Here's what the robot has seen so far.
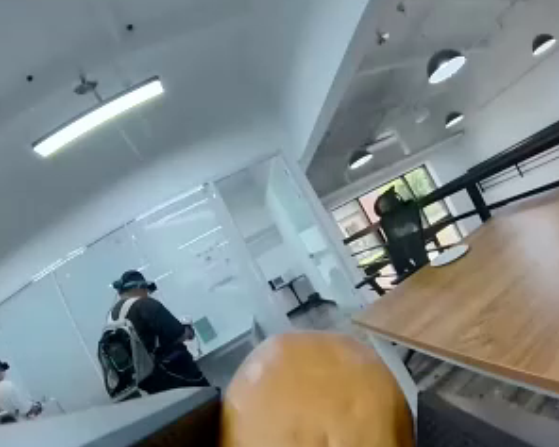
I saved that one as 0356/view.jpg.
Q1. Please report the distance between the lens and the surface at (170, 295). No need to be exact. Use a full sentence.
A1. Seen from the camera, the surface at (170, 295) lies at a depth of 3.1 m.

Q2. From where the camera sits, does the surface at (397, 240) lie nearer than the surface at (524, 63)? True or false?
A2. true

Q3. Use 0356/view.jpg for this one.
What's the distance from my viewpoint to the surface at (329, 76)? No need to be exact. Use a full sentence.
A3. Along the camera's viewing axis, the surface at (329, 76) is 2.1 m out.

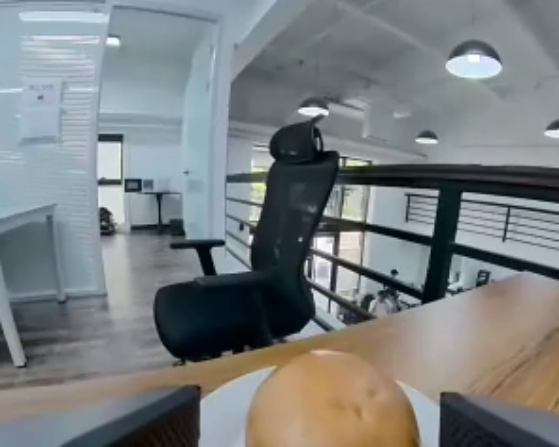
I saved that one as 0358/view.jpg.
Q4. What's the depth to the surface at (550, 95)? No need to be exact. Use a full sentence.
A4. The camera sees the surface at (550, 95) at a depth of 3.5 m.

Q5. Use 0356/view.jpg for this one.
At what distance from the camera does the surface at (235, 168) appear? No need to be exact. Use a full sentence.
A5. The camera sees the surface at (235, 168) at a depth of 3.5 m.

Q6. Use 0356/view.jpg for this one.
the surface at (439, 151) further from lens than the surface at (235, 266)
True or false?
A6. true

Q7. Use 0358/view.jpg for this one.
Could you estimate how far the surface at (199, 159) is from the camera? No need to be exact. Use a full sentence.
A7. From the look of it, the surface at (199, 159) is 2.7 m from the camera.

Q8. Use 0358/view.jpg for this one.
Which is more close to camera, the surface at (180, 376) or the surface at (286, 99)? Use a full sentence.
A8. Of the surface at (286, 99) and the surface at (180, 376), the one nearer the lens is the surface at (180, 376).

